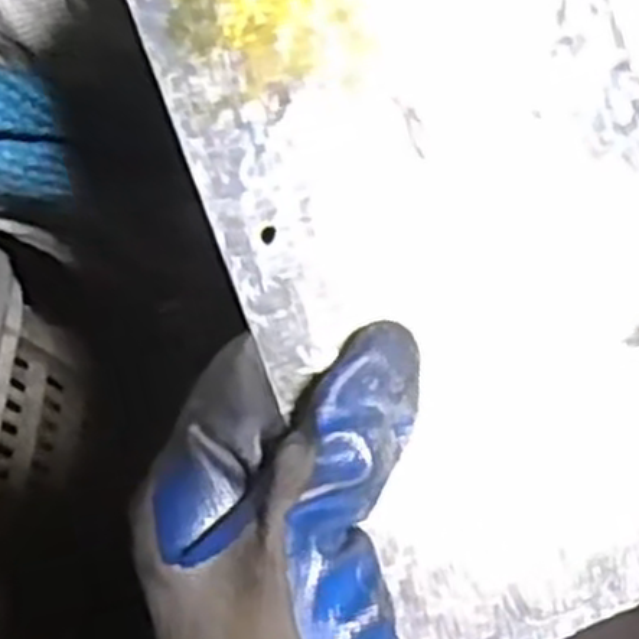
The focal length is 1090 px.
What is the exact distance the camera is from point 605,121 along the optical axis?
0.281 meters

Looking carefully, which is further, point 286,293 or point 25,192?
point 25,192

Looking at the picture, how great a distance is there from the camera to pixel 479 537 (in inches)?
10.44

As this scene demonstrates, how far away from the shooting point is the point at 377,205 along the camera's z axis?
0.273 metres

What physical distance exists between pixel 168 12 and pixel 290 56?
0.031 m

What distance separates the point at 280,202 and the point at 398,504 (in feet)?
0.260

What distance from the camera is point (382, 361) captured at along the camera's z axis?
0.251 m

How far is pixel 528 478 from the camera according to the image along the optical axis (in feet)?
0.881

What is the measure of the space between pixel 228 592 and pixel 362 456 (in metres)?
0.041

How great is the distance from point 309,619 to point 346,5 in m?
0.151

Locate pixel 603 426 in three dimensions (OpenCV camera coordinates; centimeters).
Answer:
(7.3, 2.8, 27.2)

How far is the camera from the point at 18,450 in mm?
633

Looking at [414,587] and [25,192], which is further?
[25,192]

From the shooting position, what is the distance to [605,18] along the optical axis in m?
0.286

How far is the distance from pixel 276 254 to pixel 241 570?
0.078 m

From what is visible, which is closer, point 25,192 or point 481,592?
point 481,592

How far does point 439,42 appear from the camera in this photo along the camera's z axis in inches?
11.03

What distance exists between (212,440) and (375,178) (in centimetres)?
7.6

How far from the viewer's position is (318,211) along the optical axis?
0.894ft

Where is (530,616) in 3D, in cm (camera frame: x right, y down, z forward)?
(5.2, 7.4, 26.3)

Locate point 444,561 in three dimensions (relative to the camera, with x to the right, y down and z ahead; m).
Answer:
(0.031, 0.060, 0.264)
